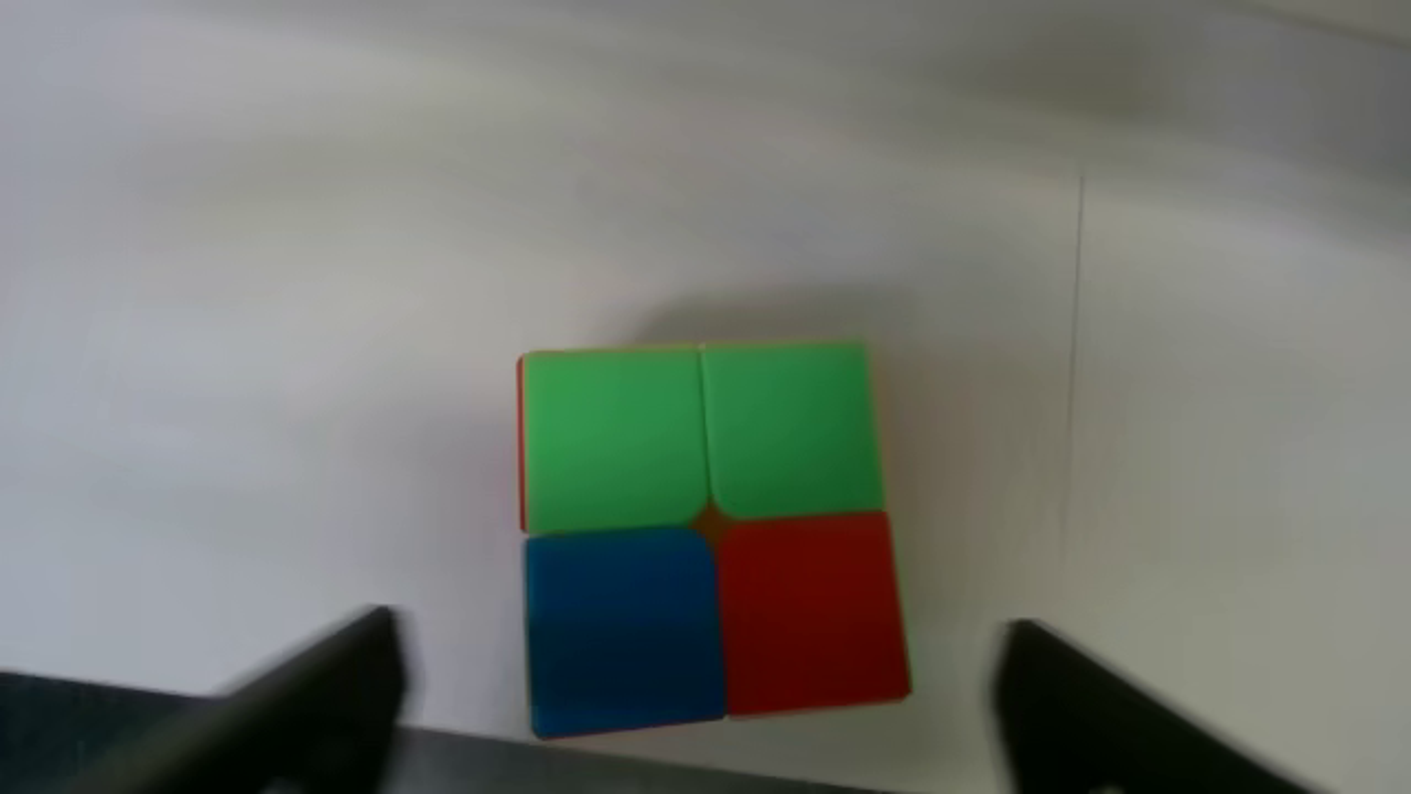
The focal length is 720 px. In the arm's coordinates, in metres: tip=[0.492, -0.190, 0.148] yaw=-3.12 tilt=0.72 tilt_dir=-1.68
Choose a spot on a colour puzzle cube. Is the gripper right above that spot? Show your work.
Colour puzzle cube: at (713, 607)
Going straight down, the gripper lands at: (704, 625)
Error right in the image ≈ 0.001 m
Error up in the image ≈ 0.003 m
Image right, in the arm's axes = (cos(yaw), sin(yaw)) = (cos(-3.12), sin(-3.12)) = (-1.000, -0.022)
Image up, in the arm's axes = (-sin(yaw), cos(yaw)) = (0.022, -1.000)
Move = error right * image right + error up * image up = 0.001 * (-1.000, -0.022) + 0.003 * (0.022, -1.000) = (-0.001, -0.003) m
Target = tip + move = (0.492, -0.190) + (-0.001, -0.003) = (0.491, -0.193) m
Length of the move = sqrt((-0.001)^2 + (-0.003)^2) = 0.003 m
Lined up (within 0.02 m)? 0.003 < 0.02, so yes
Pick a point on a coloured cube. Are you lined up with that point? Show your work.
Coloured cube: at (790, 437)
Going straight down, the gripper lands at: (704, 625)
Error right in the image ≈ 0.013 m
Error up in the image ≈ 0.027 m
Image right, in the arm's axes = (cos(yaw), sin(yaw)) = (cos(-3.12), sin(-3.12)) = (-1.000, -0.022)
Image up, in the arm's axes = (-sin(yaw), cos(yaw)) = (0.022, -1.000)
Move = error right * image right + error up * image up = 0.013 * (-1.000, -0.022) + 0.027 * (0.022, -1.000) = (-0.012, -0.027) m
Target = tip + move = (0.492, -0.190) + (-0.012, -0.027) = (0.480, -0.217) m
Length of the move = sqrt((-0.012)^2 + (-0.027)^2) = 0.030 m
Lined up (within 0.02 m)? 0.030 >= 0.02, so no
